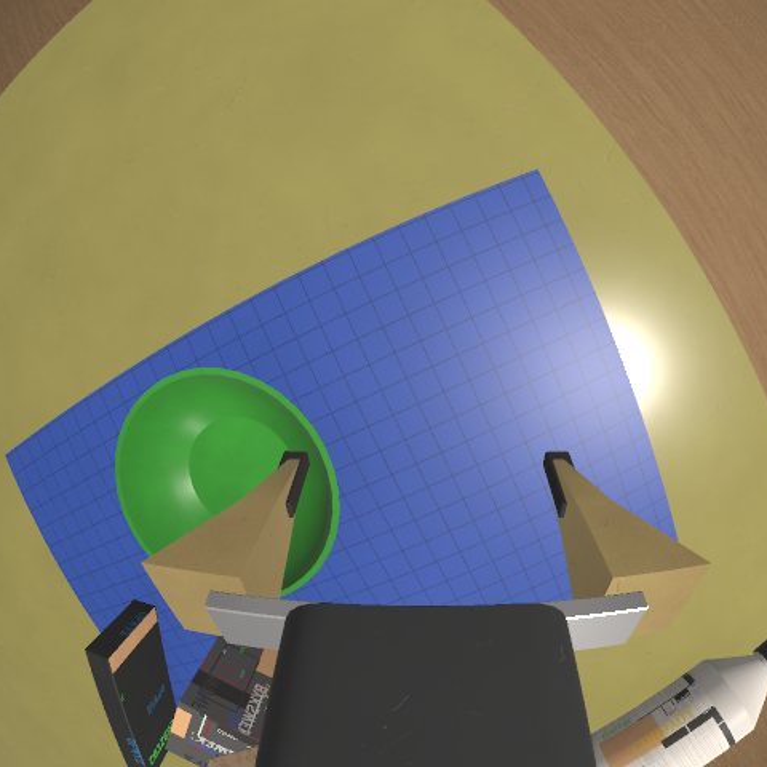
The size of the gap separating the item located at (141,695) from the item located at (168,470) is 6.2 cm.
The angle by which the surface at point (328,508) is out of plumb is 27 deg.
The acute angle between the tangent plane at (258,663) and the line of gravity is 0 deg.
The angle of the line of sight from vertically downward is 7 deg.
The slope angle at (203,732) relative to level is 0 deg.
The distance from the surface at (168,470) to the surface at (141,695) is 15.2 cm.
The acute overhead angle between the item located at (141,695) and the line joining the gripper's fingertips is 84 deg.
